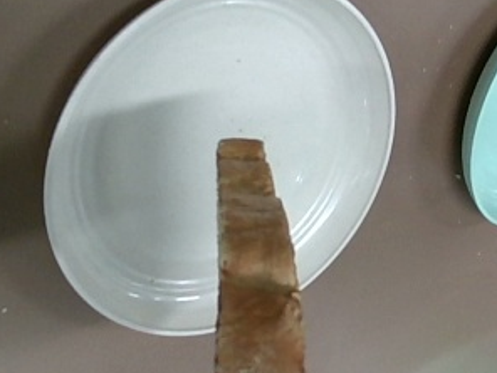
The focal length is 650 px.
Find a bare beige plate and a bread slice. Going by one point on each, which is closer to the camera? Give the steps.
Bare beige plate: pixel (187, 130), depth ≈ 32.8 cm
Bread slice: pixel (261, 299), depth ≈ 14.0 cm
Depths: 14.0 < 32.8
Closer: bread slice
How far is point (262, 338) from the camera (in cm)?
13.1
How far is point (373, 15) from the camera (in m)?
0.371
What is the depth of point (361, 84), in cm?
37.1
